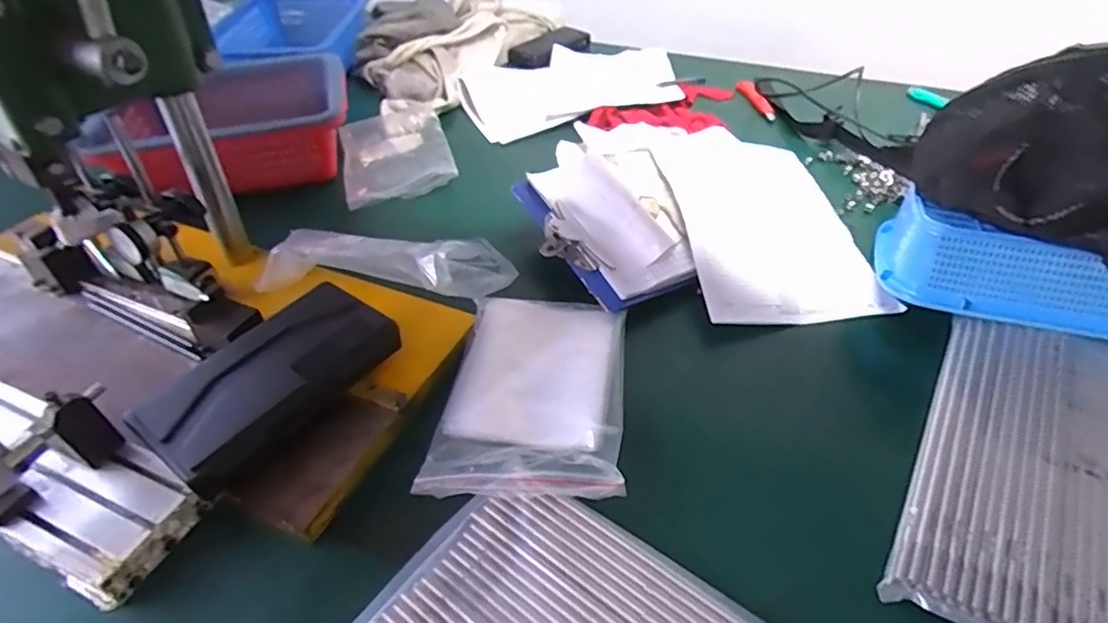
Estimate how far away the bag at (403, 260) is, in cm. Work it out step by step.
Edges: (266, 262), (518, 272)
True span ≈ 26.1 cm
Span in pixels = √((518 − 266)² + (272 − 262)²) = 252 px
Focal length ≈ 610 px
Distance = focal length × true span ÷ span in pixels = 610 × 26.1 ÷ 252 = 63.2 cm
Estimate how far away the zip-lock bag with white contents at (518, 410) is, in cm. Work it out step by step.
Edges: (410, 489), (625, 489)
True span ≈ 19.2 cm
Span in pixels = 625 − 410 = 215 px
Distance = focal length × true span ÷ span in pixels = 610 × 19.2 ÷ 215 = 54.5 cm
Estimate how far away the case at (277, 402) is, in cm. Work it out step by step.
Edges: (165, 464), (365, 303)
True span ≈ 21.5 cm
Span in pixels = √((365 − 165)² + (464 − 303)²) = 257 px
Distance = focal length × true span ÷ span in pixels = 610 × 21.5 ÷ 257 = 51.0 cm
